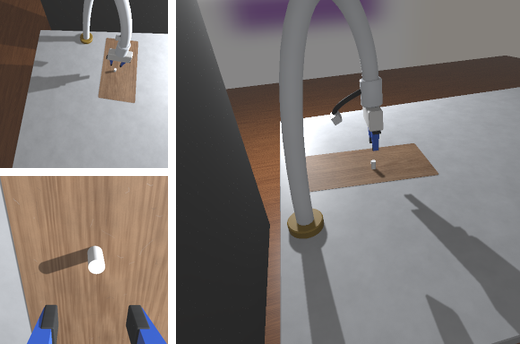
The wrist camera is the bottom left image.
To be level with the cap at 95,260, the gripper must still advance 5.7 cm.
